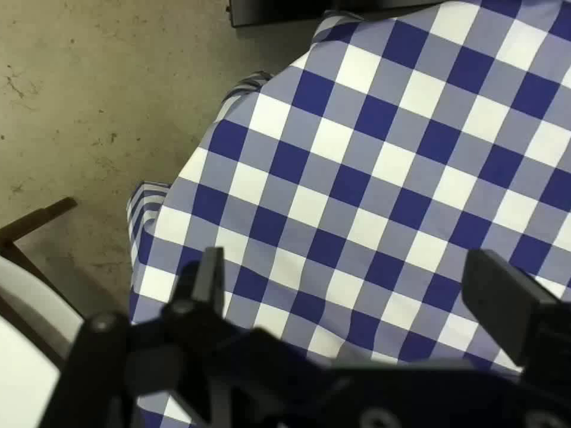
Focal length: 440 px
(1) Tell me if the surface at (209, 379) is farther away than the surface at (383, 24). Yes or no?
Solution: no
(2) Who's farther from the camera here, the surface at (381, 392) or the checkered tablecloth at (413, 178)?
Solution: Looks like the checkered tablecloth at (413, 178).
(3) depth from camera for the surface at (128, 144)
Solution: About 141.4 centimetres from the camera.
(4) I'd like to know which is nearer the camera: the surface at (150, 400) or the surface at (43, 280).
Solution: The surface at (150, 400), by the look of it.
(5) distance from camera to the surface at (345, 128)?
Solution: 54.1 centimetres, roughly.
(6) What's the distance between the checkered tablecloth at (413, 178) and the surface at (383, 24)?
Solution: The distance is about 18.6 centimetres.
